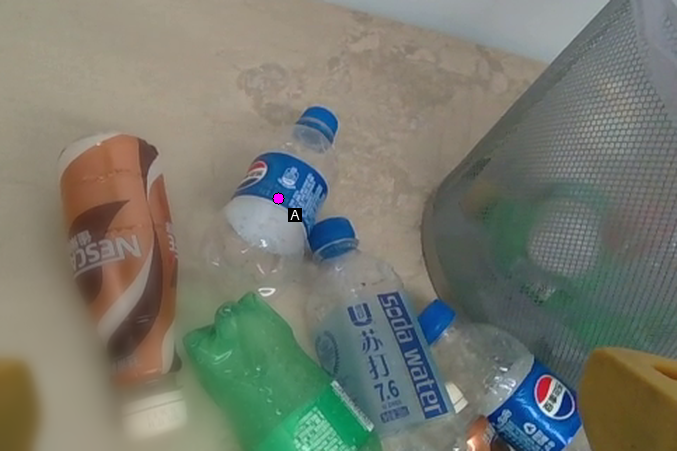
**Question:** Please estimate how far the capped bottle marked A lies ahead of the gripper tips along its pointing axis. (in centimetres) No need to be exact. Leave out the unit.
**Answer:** 24

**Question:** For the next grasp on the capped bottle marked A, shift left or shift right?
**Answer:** left

